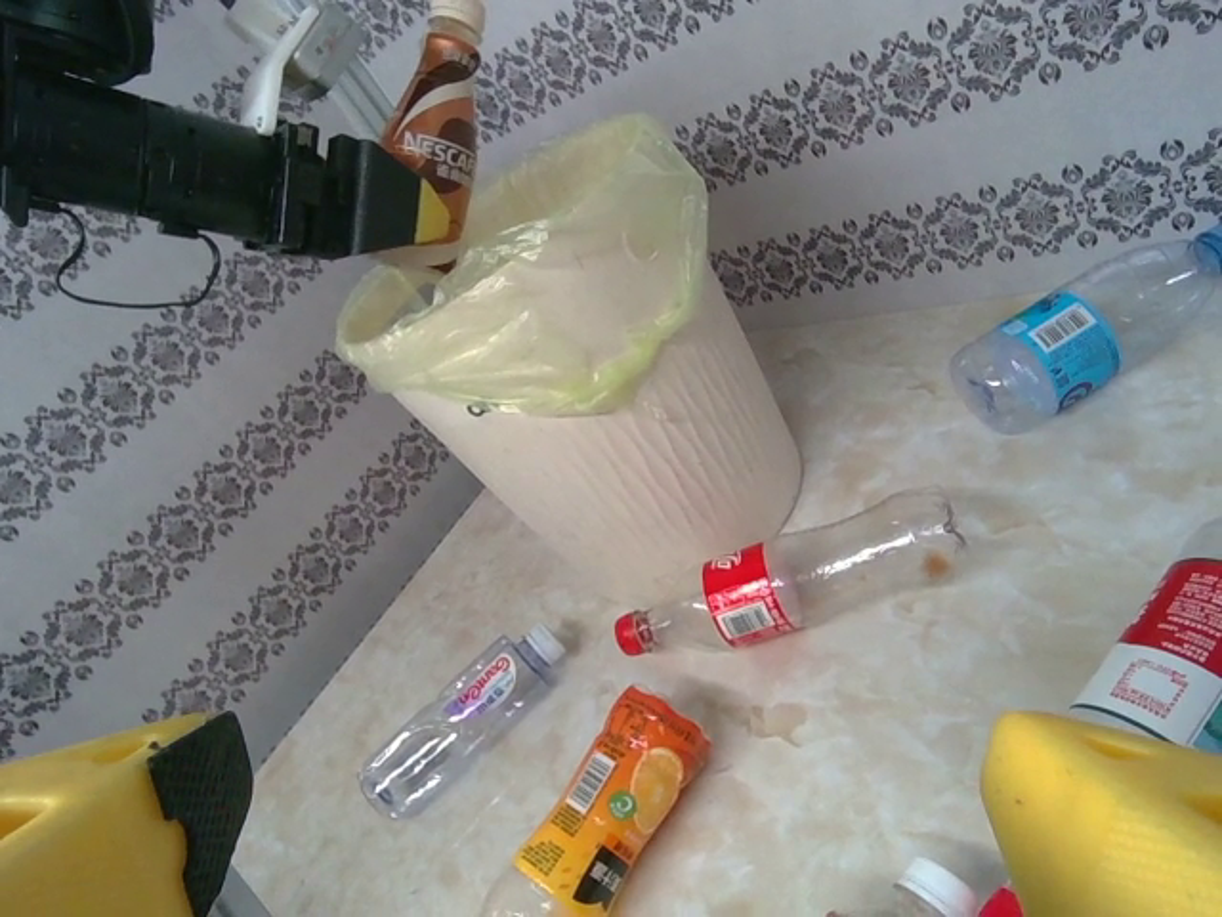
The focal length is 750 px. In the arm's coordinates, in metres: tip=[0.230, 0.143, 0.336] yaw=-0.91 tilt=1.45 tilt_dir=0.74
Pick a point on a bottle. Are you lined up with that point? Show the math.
Bottle: at (432, 119)
Where the gripper would land if it went straight down: below the picture
Gap right in the picture ≈ -0.085 m
Gap up in the picture ≈ 0.414 m
Picture right, in the arm's axes = (cos(yaw), sin(yaw)) = (cos(-0.91), sin(-0.91)) = (0.614, -0.790)
Picture up, in the arm's axes = (-sin(yaw), cos(yaw)) = (0.790, 0.614)
Move = gap right * picture right + gap up * picture up = -0.085 * (0.614, -0.790) + 0.414 * (0.790, 0.614) = (0.275, 0.321) m
Goal = tip + move = (0.230, 0.143) + (0.275, 0.321) = (0.505, 0.464) m
Distance to move = sqrt(0.275^2 + 0.321^2) = 0.423 m
Lined up (within 0.02 m)? 0.423 >= 0.02, so no
